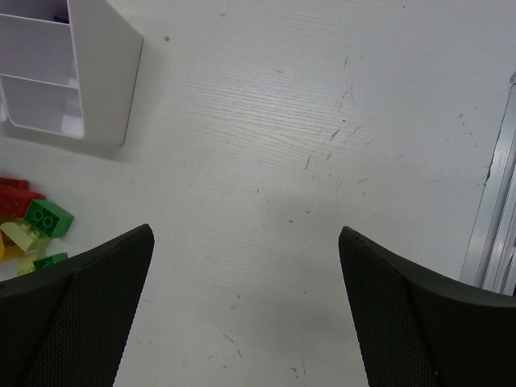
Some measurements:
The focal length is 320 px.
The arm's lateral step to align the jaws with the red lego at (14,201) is 30 centimeters to the left.
